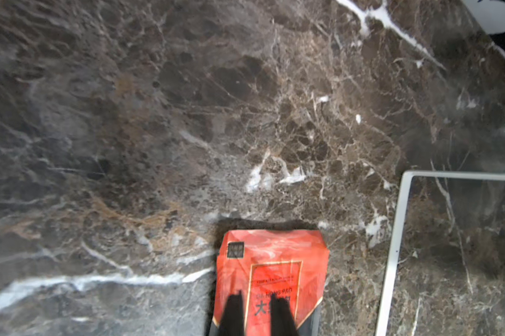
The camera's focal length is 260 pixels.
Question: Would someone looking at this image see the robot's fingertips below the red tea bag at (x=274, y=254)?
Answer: Yes.

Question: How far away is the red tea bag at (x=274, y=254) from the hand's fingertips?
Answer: My estimate: 0.060 m.

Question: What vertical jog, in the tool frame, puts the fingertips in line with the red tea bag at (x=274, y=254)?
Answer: Go 0.028 m down.

